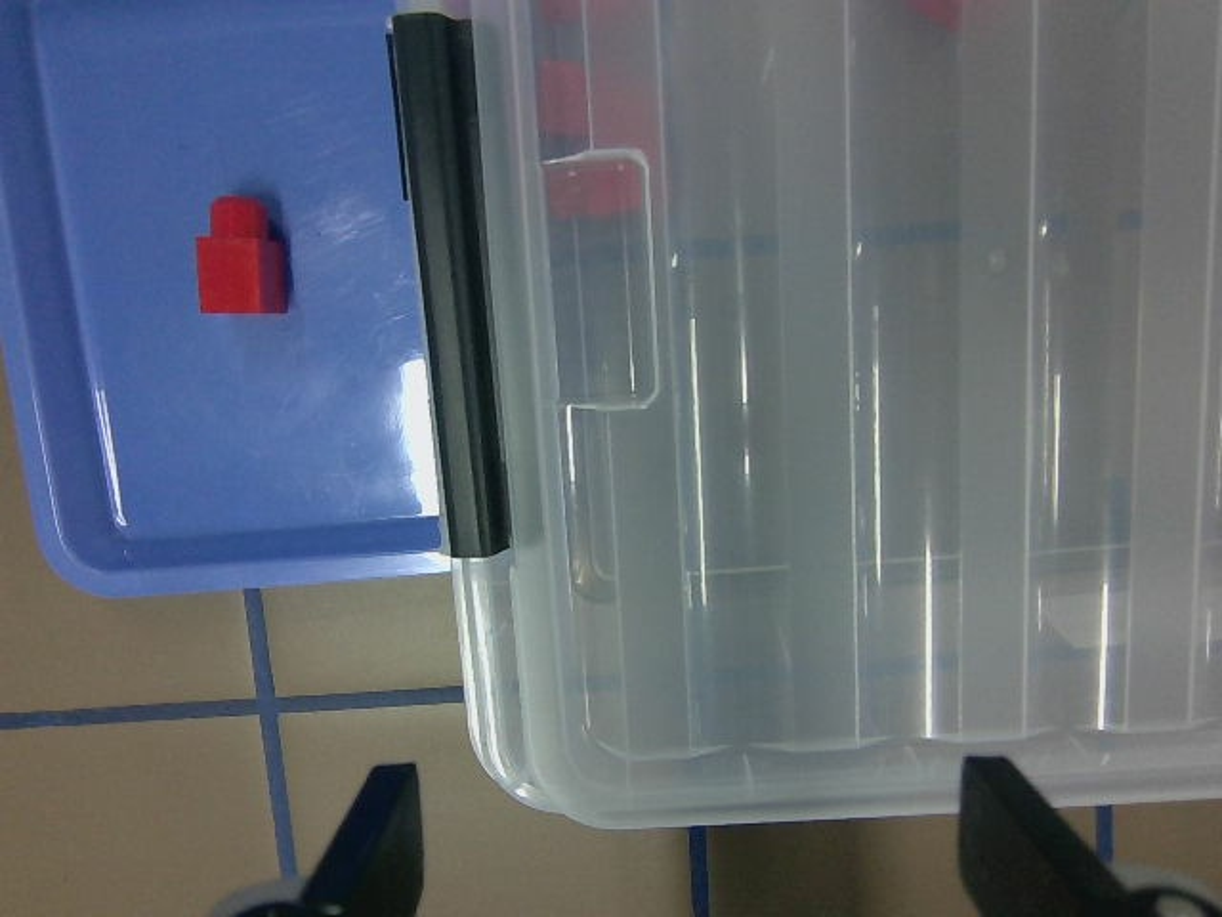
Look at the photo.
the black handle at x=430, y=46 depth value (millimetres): 274
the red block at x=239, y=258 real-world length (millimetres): 59
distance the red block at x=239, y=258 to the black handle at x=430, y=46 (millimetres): 199
